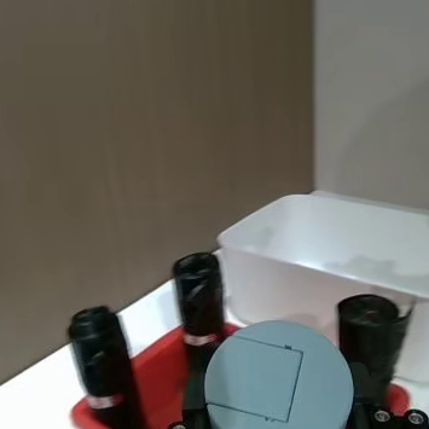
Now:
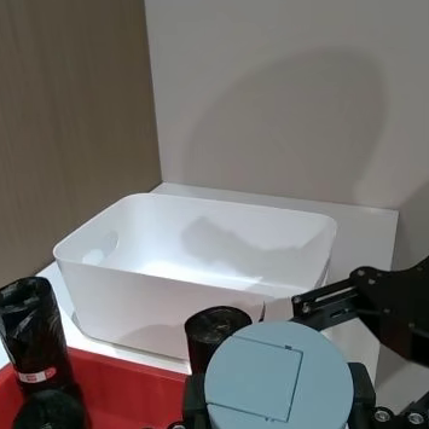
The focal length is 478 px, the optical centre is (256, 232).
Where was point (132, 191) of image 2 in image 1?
[289, 192]
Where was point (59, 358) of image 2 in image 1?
[218, 328]
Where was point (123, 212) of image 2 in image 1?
[281, 210]
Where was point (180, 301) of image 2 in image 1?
[329, 293]
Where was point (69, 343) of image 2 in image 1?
[226, 318]
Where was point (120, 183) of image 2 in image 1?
[277, 185]
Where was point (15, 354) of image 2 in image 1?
[186, 316]
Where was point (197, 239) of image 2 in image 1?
[347, 241]
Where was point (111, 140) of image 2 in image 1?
[273, 145]
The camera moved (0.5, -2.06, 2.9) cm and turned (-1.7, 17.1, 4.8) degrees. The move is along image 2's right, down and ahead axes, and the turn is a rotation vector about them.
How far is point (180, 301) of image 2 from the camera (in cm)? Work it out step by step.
Match in image 1: (329, 293)
Lens distortion: small
Corrected for the turn = (329, 293) rotated by (1.7, -17.1, -4.8) degrees = (190, 278)
Shift in y = 278 - 301 = -23 px
Pixels from centre = 278 - 232 = 46 px
Depth = (focal length * move down - pixels from centre * move ahead) / shift = (478 * (-2.06) - 46 * 2.9) / (-23) = (-984.68 - 133.4) / (-23) = -1118.08 / (-23) = 48.6 cm
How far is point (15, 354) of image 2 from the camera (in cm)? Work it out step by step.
Match in image 1: (186, 316)
Lens distortion: small
Corrected for the turn = (186, 316) rotated by (1.7, -17.1, -4.8) degrees = (37, 321)
Shift in y = 321 - 354 = -33 px
Pixels from centre = 321 - 232 = 89 px
Depth = (focal length * move down - pixels from centre * move ahead) / shift = (478 * (-2.06) - 89 * 2.9) / (-33) = (-984.68 - 258.1) / (-33) = -1242.78 / (-33) = 37.7 cm
